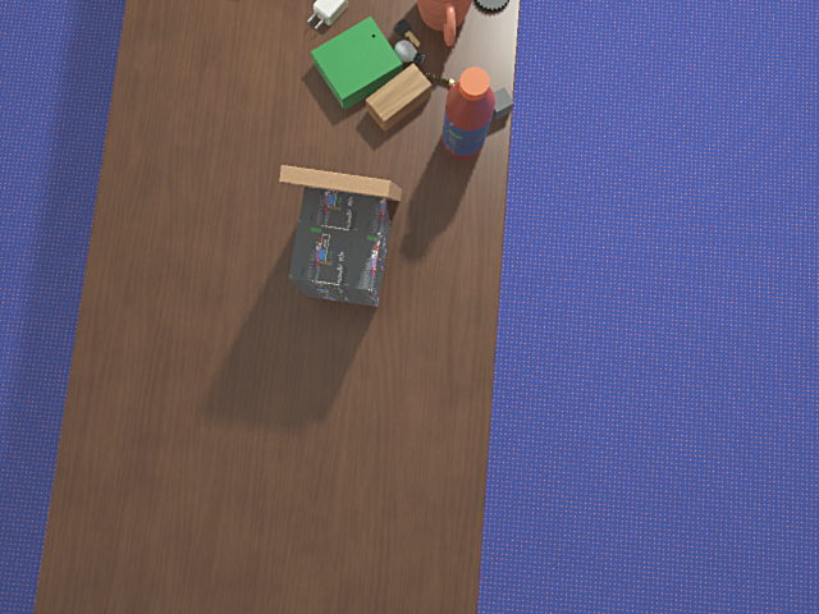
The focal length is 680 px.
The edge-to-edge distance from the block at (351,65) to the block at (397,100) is 0.009 metres.
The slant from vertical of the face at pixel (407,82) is 90°.
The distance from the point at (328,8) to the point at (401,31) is 0.095 metres.
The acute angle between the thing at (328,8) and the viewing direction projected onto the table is 40°.
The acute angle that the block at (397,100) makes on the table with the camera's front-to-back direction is 52°.
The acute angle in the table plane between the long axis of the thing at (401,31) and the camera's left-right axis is 52°.
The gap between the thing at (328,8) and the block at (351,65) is 0.031 metres.
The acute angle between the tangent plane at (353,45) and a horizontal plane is 0°.
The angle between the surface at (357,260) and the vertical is 90°.
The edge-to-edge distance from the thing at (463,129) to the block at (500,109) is 0.019 metres.
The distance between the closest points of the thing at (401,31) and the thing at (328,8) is 0.063 metres.
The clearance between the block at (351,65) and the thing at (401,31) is 0.024 metres.
